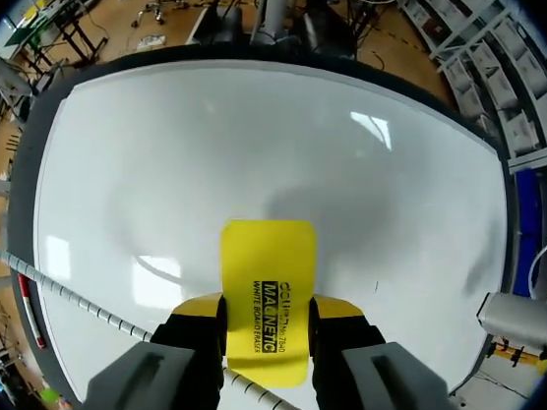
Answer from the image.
### Measure the straight-line distance from the eraser at column 268, row 287 to the whiteboard at column 193, row 153. Give it in cm. Reply in plain English.
A string stretched from the eraser at column 268, row 287 to the whiteboard at column 193, row 153 would measure 14.1 centimetres.

### Which has the lower depth value, the whiteboard at column 193, row 153 or the eraser at column 268, row 287? Reply in plain English.
The nearer to the camera, of the whiteboard at column 193, row 153 and the eraser at column 268, row 287, is the eraser.

### Say whether the spot at pixel column 173, row 240 sits closer to the lens than the spot at pixel column 230, row 252 does. Reply YES or NO.
NO.

### Can you tell how far the spot at pixel column 256, row 150 is from the camera? Give it in cm. Reply in plain English.
The spot at pixel column 256, row 150 appears at a camera distance of 18.5 centimetres.

### I want to know how far the spot at pixel column 160, row 59 is from the spot at pixel column 256, row 150. Give it in cm. Reply in plain English.
The distance separating the spot at pixel column 160, row 59 and the spot at pixel column 256, row 150 is roughly 18.7 centimetres.

